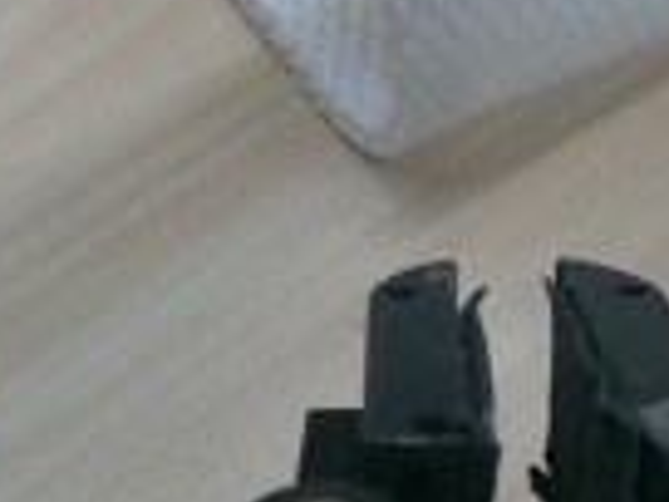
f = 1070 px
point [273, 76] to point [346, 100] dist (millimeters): 15
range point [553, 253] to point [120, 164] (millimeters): 71
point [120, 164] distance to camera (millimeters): 176
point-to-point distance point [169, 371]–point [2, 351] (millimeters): 25
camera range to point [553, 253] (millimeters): 168
